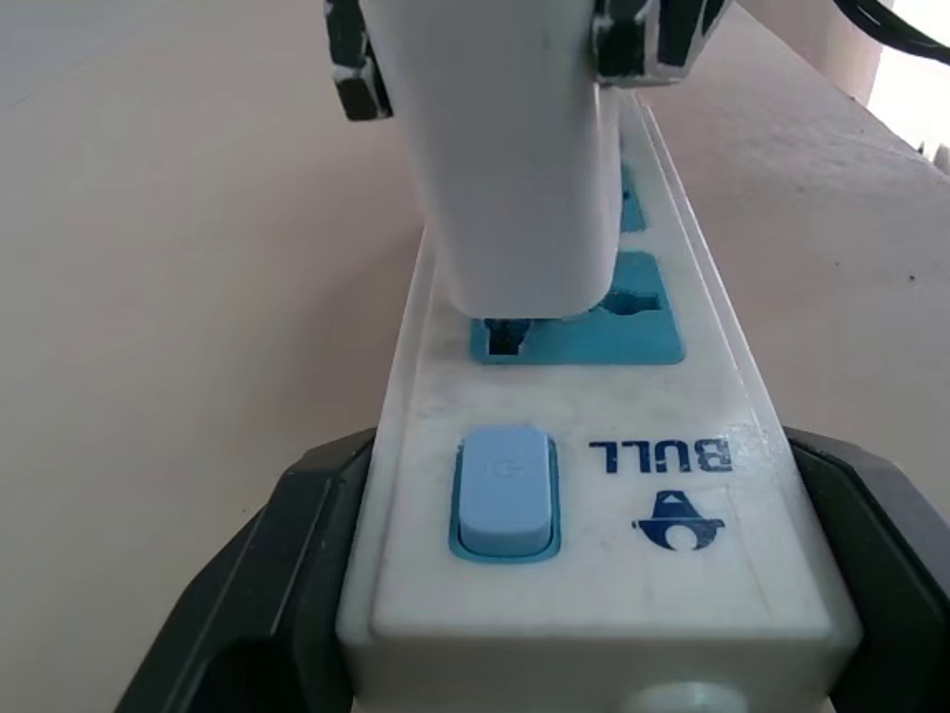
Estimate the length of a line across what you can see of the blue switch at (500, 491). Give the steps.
Actual size: about 1.2 cm
Endpoints: (456, 491), (556, 491)
Apparent size = 556 - 456 = 100 px
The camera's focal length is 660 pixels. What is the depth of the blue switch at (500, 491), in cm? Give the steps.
Depth = focal length * actual size / apparent size = 660 * 1.2 / 100 = 7.9 cm
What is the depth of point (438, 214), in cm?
8.1
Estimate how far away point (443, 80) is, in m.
0.068
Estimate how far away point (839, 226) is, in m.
0.197
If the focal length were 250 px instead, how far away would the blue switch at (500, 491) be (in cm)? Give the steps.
Depth = focal length * actual size / apparent size = 250 * 1.2 / 100 = 3.0 cm
